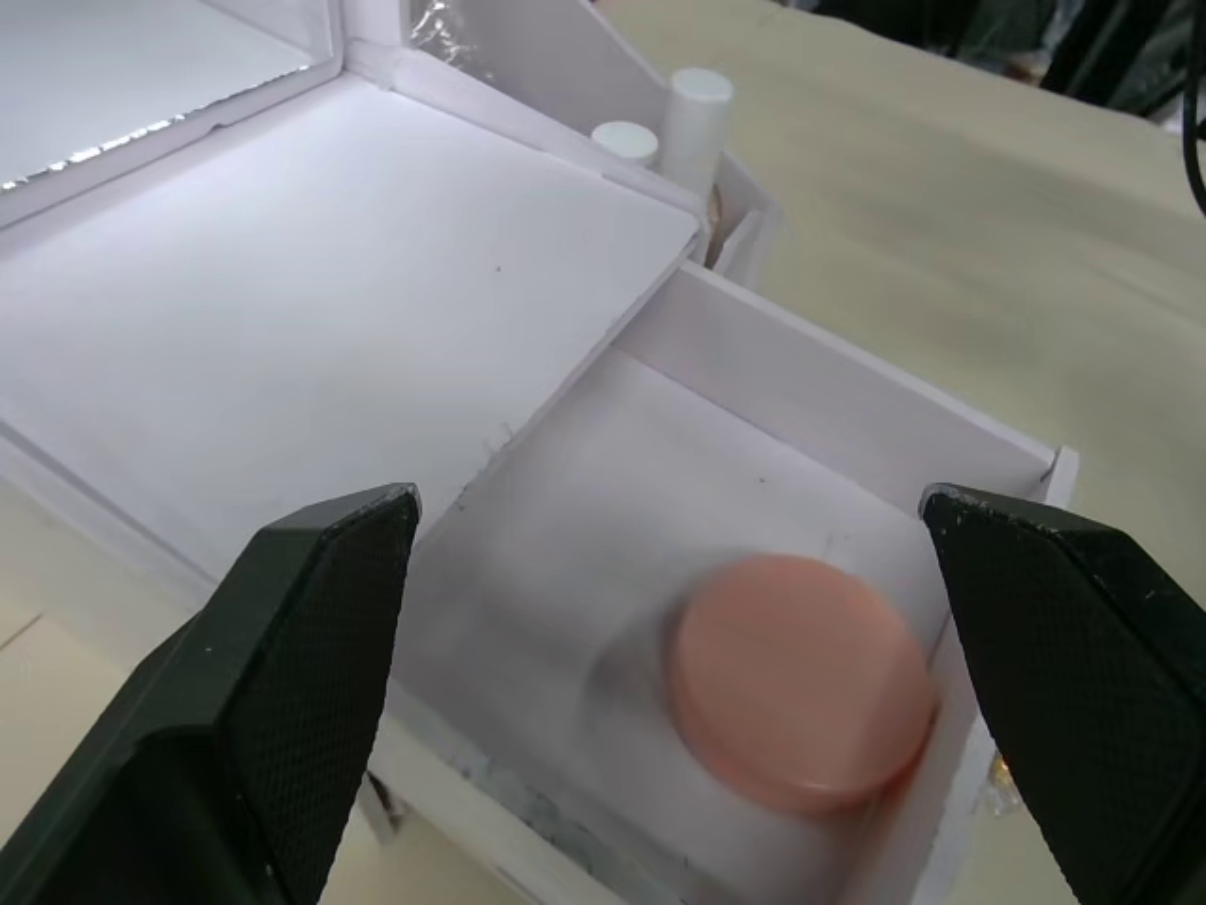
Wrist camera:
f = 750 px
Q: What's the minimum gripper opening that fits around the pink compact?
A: Looks like 5.2 cm.
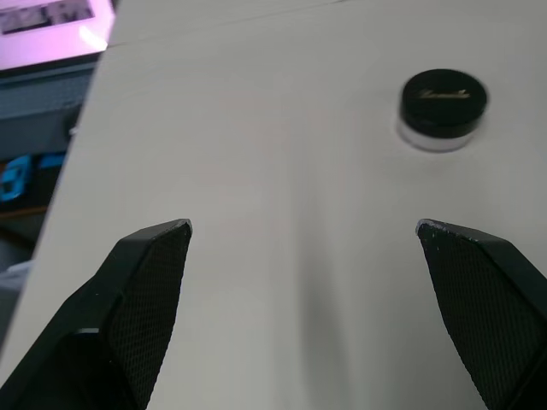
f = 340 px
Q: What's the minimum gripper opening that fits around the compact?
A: Looks like 4.7 cm.
